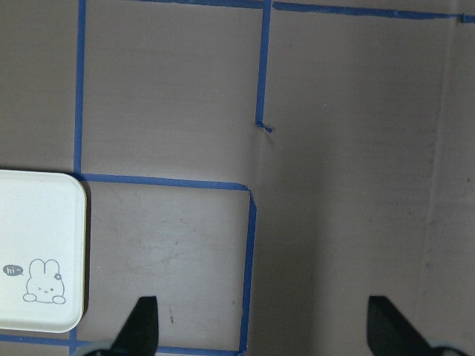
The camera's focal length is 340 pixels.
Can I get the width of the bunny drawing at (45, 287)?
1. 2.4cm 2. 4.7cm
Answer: 2. 4.7cm
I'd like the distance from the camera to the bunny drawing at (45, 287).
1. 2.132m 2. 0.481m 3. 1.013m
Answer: 2. 0.481m
